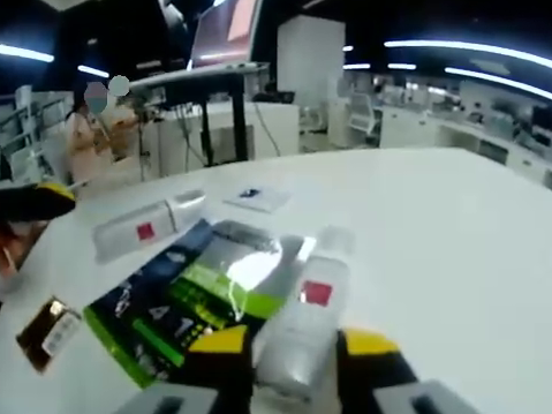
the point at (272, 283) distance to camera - 163 mm
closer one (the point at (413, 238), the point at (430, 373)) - the point at (430, 373)
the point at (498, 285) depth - 133 mm
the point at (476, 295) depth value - 130 mm
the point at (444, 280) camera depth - 151 mm
